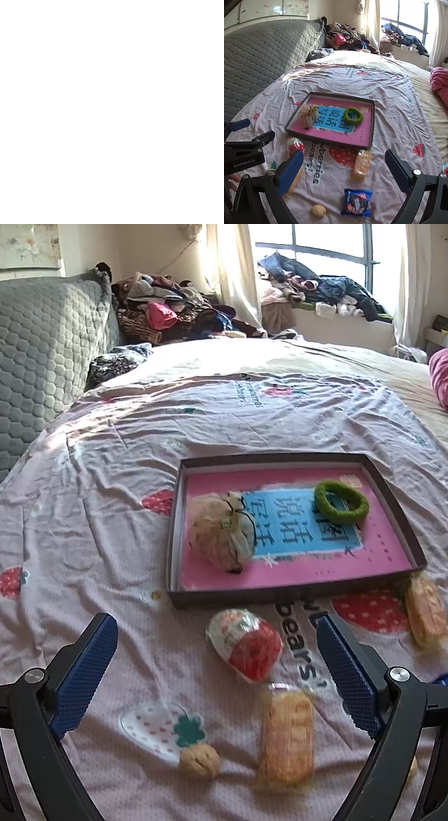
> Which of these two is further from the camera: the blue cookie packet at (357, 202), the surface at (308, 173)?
the surface at (308, 173)
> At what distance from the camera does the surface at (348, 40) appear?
151.0 centimeters
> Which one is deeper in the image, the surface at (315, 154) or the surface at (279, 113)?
the surface at (279, 113)
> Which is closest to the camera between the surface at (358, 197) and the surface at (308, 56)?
the surface at (358, 197)
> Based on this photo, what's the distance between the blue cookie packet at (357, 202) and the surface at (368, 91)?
49.2 centimeters
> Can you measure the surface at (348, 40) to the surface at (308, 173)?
190.2 centimeters
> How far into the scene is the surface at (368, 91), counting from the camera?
52.7 centimeters
